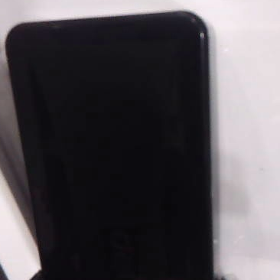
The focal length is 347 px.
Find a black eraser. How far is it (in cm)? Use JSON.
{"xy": [117, 171], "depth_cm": 9.9}
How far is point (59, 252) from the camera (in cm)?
10.4
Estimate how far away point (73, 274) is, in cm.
10.4
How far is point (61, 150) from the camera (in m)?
0.10
